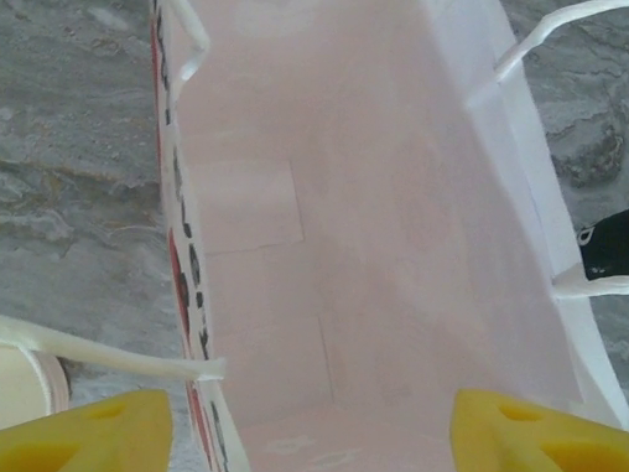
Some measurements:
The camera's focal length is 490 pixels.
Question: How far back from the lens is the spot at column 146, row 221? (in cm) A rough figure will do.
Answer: about 37 cm

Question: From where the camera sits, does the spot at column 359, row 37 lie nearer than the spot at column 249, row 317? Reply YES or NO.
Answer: YES

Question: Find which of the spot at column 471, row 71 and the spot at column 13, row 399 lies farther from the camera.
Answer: the spot at column 13, row 399

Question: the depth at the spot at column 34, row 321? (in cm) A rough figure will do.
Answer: about 33 cm

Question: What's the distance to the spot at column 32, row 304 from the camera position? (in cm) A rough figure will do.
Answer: about 33 cm

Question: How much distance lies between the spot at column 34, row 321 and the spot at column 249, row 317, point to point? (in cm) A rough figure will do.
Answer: about 15 cm

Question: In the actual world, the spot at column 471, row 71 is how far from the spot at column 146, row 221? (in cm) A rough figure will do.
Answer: about 27 cm

